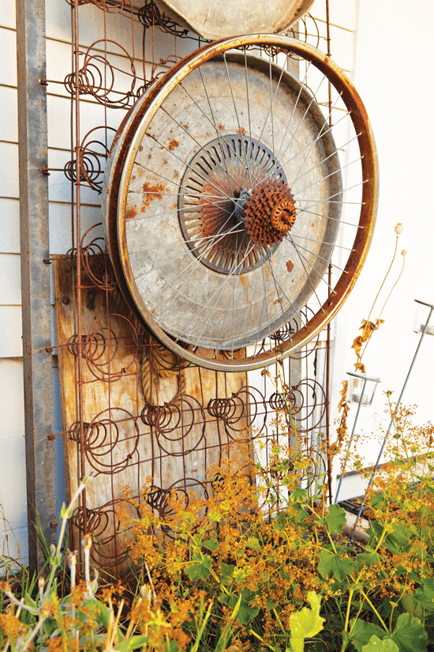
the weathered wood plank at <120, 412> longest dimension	0.60 meters
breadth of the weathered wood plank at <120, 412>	0.36 meters
